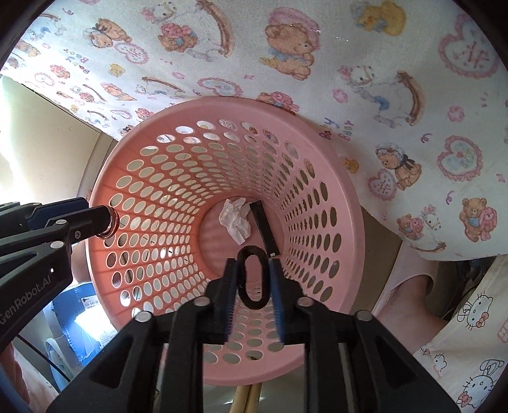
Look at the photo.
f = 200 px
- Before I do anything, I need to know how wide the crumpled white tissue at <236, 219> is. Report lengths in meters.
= 0.050
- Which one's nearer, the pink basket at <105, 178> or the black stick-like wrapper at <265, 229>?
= pink basket
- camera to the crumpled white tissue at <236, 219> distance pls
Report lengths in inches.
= 13.1
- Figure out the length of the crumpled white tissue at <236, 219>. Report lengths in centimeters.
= 7.1
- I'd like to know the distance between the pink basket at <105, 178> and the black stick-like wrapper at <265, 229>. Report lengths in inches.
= 10.2
